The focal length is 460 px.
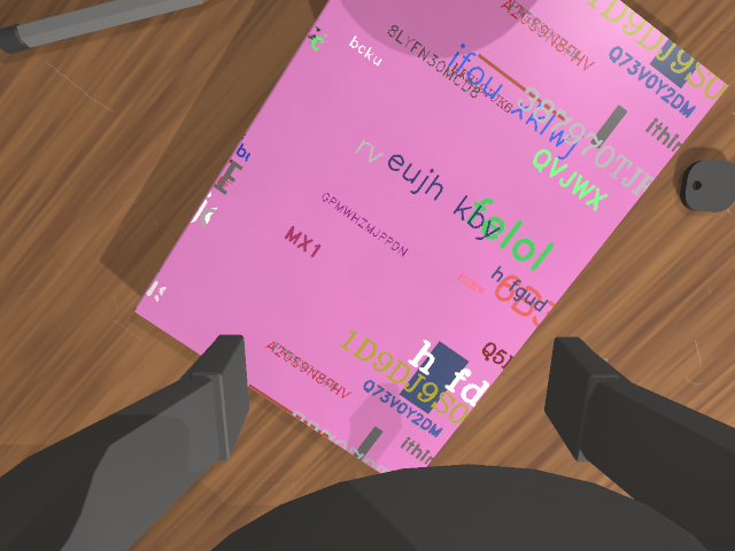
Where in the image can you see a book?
(424, 204)

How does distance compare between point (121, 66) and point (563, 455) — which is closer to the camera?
point (121, 66)

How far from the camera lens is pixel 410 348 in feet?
0.67

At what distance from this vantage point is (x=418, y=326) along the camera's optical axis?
0.662ft

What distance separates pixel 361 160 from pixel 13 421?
0.21m

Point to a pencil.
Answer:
[85,22]

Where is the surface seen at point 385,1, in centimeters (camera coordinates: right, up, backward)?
(0.7, 10.7, -18.1)

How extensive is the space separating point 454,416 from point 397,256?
3.01 inches

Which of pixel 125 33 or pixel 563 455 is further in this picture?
pixel 563 455

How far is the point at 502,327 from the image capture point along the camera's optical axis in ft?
0.66

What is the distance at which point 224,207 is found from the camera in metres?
0.20

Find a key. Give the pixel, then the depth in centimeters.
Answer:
[709,186], 20.0 centimeters

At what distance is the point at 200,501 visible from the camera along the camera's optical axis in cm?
23.4

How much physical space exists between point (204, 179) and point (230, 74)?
0.153 feet

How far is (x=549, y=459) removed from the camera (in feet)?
0.74

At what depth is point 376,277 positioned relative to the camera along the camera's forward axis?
19.9 centimetres

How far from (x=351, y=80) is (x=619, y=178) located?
116 mm

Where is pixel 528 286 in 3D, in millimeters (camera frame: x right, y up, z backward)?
(69, -5, -198)

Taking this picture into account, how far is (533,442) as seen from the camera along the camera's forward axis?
225mm
